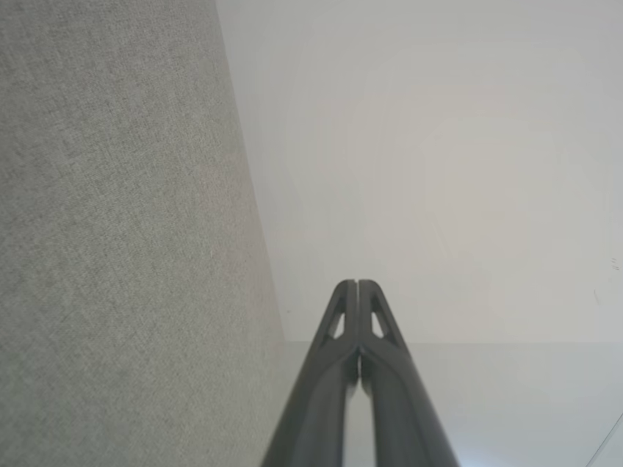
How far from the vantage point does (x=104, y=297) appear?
18.4cm

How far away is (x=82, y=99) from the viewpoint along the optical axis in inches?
6.88

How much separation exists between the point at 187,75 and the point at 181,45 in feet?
0.067

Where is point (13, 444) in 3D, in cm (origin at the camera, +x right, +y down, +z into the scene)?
(-11.3, 8.0, 14.4)

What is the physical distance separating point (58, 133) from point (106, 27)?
0.068 m

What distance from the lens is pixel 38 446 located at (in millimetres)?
154

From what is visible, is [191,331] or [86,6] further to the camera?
[191,331]

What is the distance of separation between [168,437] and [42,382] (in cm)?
10.3

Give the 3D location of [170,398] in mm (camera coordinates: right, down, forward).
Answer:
(-87, 102, 232)

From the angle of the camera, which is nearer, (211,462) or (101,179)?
(101,179)

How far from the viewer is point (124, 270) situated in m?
0.197

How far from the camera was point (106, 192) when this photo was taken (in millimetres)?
187

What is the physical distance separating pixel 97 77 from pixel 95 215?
0.068 meters

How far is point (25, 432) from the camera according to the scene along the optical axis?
148mm

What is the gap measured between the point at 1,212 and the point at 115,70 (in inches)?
3.81

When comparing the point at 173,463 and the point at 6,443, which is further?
the point at 173,463

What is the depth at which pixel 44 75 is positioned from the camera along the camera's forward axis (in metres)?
0.156

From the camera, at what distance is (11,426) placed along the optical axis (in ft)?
0.470

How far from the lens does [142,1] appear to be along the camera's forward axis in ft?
0.721

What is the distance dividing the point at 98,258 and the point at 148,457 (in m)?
0.123

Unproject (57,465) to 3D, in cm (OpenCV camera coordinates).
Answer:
(-10.8, 9.9, 16.1)
